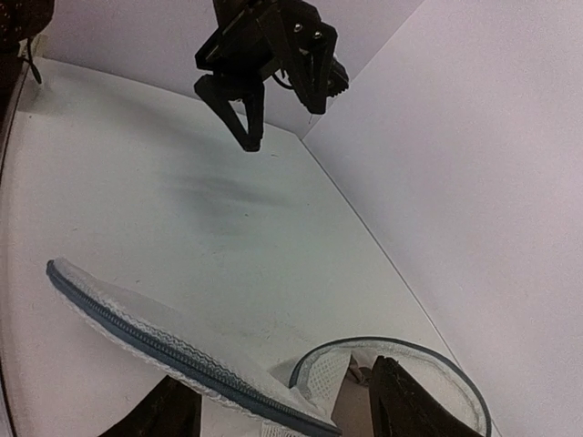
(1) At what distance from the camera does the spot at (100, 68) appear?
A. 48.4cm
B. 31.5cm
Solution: A
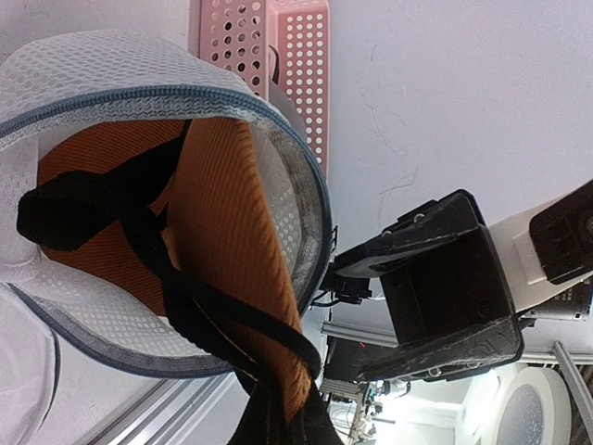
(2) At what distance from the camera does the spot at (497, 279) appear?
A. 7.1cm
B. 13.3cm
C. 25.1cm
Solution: B
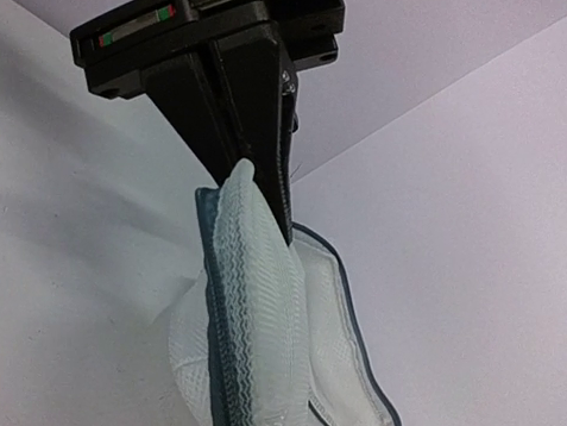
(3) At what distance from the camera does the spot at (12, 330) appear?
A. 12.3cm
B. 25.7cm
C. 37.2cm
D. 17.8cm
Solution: D
